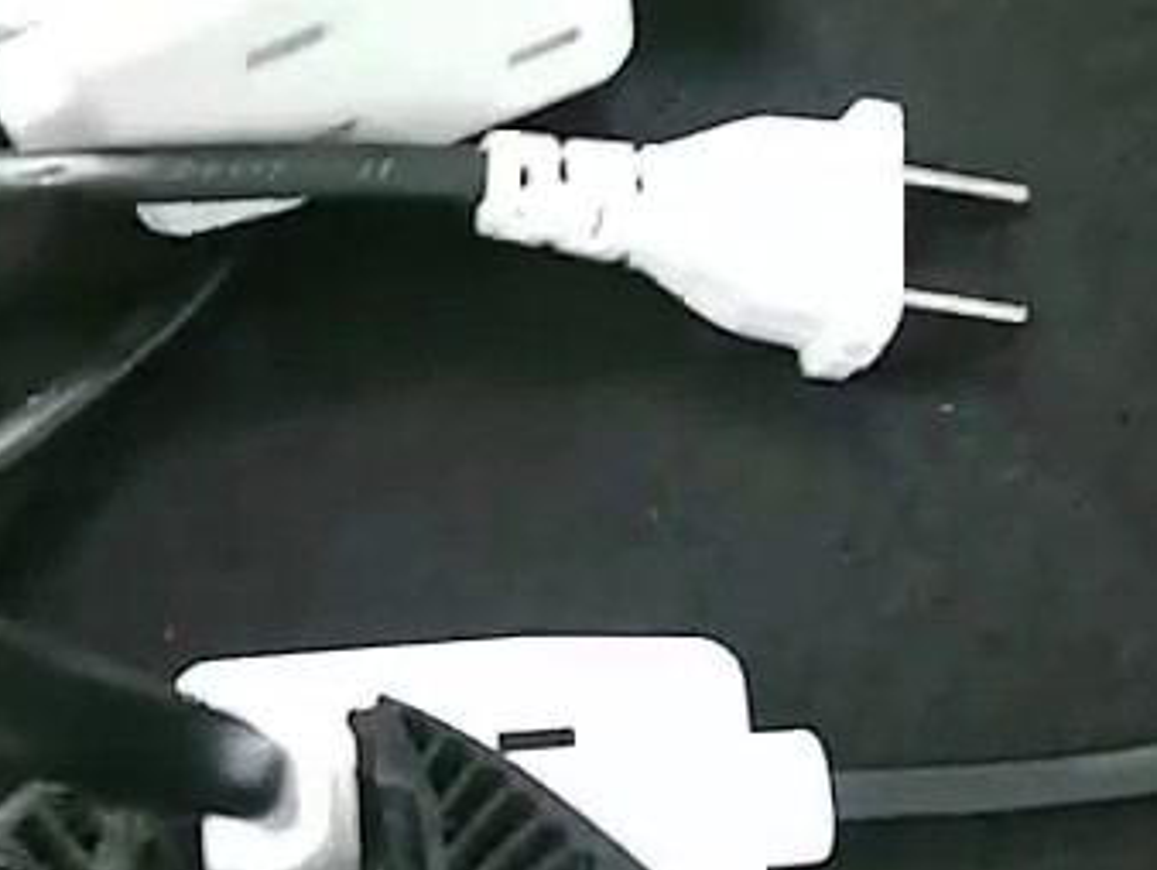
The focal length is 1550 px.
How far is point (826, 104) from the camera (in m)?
0.152
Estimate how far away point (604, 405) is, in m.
0.149
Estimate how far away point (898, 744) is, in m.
0.144
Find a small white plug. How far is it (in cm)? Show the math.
Location: (765, 224)
Endpoints: (744, 121), (762, 339)
Apparent size = √((762 - 744)² + (339 - 121)²) = 219 px
True size ≈ 2.0 cm
Depth = focal length × true size / apparent size = 1550 × 2.0 / 219 = 14.2 cm
